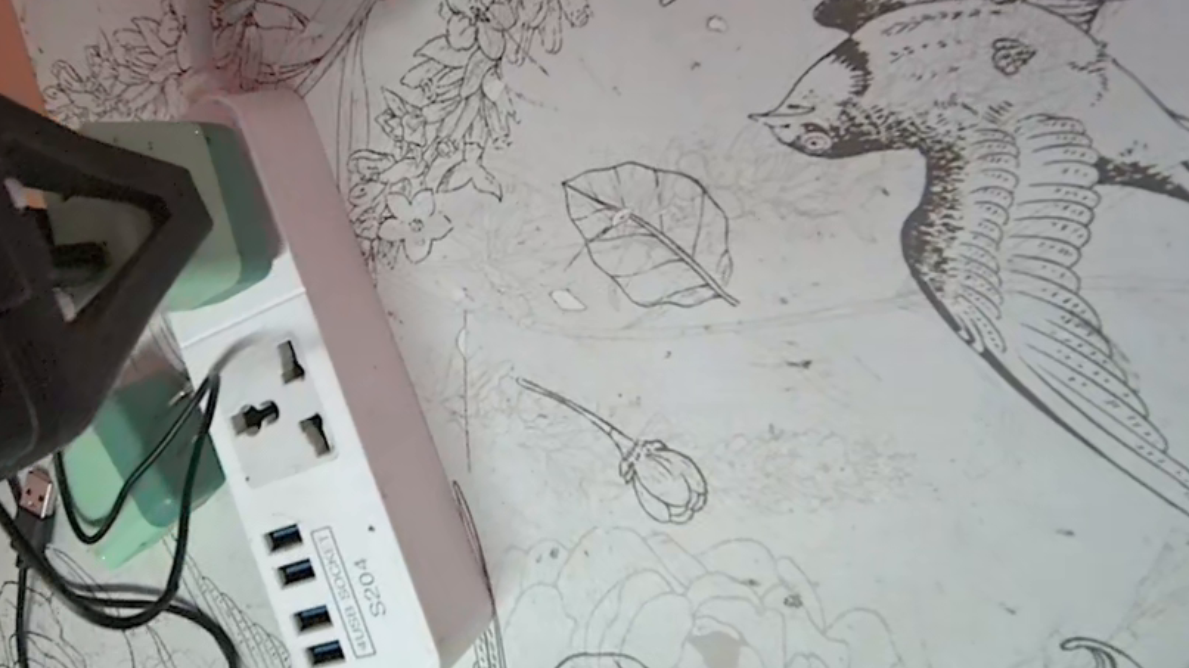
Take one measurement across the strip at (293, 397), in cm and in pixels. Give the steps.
True size ≈ 5.6 cm
Edge pixels: (214, 425), (402, 360)
Apparent size = √((402 − 214)² + (425 − 360)²) = 199 px
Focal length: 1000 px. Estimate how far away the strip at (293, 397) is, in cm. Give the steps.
Distance = focal length × true size / apparent size = 1000 × 5.6 / 199 = 28.1 cm
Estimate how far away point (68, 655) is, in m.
0.37
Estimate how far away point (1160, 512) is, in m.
0.21
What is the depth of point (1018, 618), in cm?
22.0
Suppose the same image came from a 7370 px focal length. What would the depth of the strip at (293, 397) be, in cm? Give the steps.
Distance = focal length × true size / apparent size = 7370 × 5.6 / 199 = 207.4 cm
